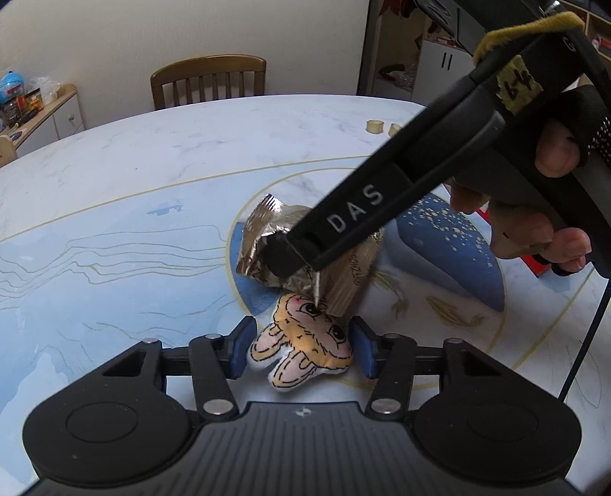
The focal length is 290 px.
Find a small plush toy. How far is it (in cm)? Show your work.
Location: (302, 336)
Opposite edges: (268, 325), (331, 373)
Span in the image = sqrt((331 - 268)^2 + (373 - 325)^2) = 79 px
Real span: about 3.8 cm
Depth = focal length * real span / span in the image = 290 * 3.8 / 79 = 13.9 cm
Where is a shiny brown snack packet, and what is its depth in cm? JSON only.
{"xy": [332, 288], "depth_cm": 14.1}
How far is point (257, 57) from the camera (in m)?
0.879
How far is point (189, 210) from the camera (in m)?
0.240
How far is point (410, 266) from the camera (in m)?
0.212
